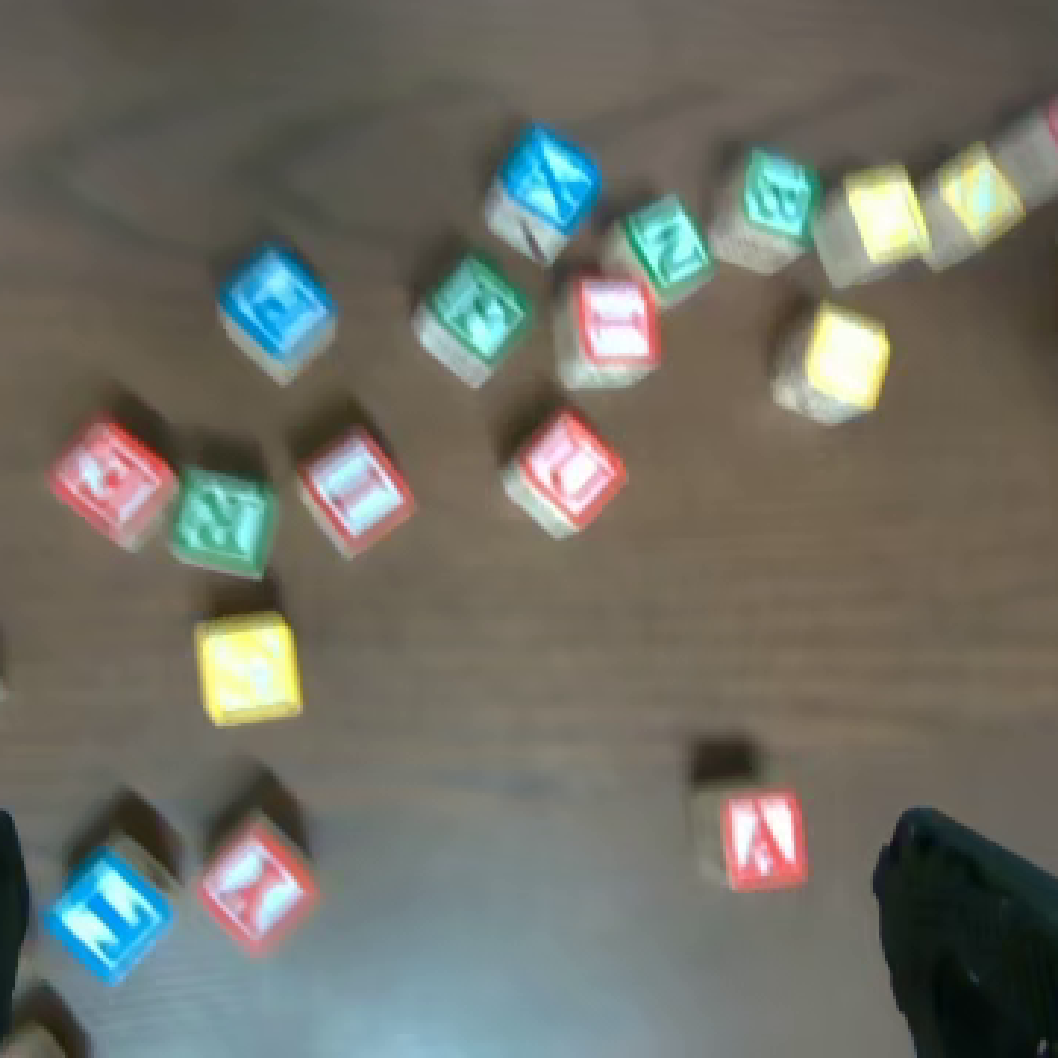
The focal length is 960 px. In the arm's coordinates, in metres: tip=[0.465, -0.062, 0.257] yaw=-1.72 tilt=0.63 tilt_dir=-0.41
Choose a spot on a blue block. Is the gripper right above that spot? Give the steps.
Blue block: pixel (116, 915)
Spot straight below the gripper: (310, 724)
Offset right in the picture ≈ -0.061 m
Offset up in the picture ≈ -0.059 m
Picture right, in the arm's axes = (cos(yaw), sin(yaw)) = (cos(-1.72), sin(-1.72)) = (-0.149, -0.989)
Picture up, in the arm's axes = (-sin(yaw), cos(yaw)) = (0.989, -0.149)
Move = offset right * picture right + offset up * picture up = -0.061 * (-0.149, -0.989) + (-0.059) * (0.989, -0.149) = (-0.049, 0.069) m
New position = tip + move = (0.465, -0.062) + (-0.049, 0.069) = (0.416, 0.007) m
Length of the move = sqrt((-0.049)^2 + 0.069^2) = 0.085 m
Lined up (within 0.02 m)? 0.085 >= 0.02, so no
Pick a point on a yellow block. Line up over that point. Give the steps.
Yellow block: pixel (245, 645)
Spot straight below the gripper: (310, 724)
Offset right in the picture ≈ -0.023 m
Offset up in the picture ≈ 0.028 m
Picture right, in the arm's axes = (cos(yaw), sin(yaw)) = (cos(-1.72), sin(-1.72)) = (-0.149, -0.989)
Picture up, in the arm's axes = (-sin(yaw), cos(yaw)) = (0.989, -0.149)
Move = offset right * picture right + offset up * picture up = -0.023 * (-0.149, -0.989) + 0.028 * (0.989, -0.149) = (0.031, 0.019) m
New position = tip + move = (0.465, -0.062) + (0.031, 0.019) = (0.496, -0.043) m
Length of the move = sqrt(0.031^2 + 0.019^2) = 0.036 m
Lined up to begin with (within 0.02 m)? 0.036 >= 0.02, so no
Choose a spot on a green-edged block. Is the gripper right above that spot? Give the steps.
Green-edged block: pixel (224, 504)
Spot straight below the gripper: (310, 724)
Offset right in the picture ≈ -0.033 m
Offset up in the picture ≈ 0.076 m
Picture right, in the arm's axes = (cos(yaw), sin(yaw)) = (cos(-1.72), sin(-1.72)) = (-0.149, -0.989)
Picture up, in the arm's axes = (-sin(yaw), cos(yaw)) = (0.989, -0.149)
Move = offset right * picture right + offset up * picture up = -0.033 * (-0.149, -0.989) + 0.076 * (0.989, -0.149) = (0.080, 0.021) m
New position = tip + move = (0.465, -0.062) + (0.080, 0.021) = (0.545, -0.041) m
Length of the move = sqrt(0.080^2 + 0.021^2) = 0.083 m
Lined up (within 0.02 m)? 0.083 >= 0.02, so no
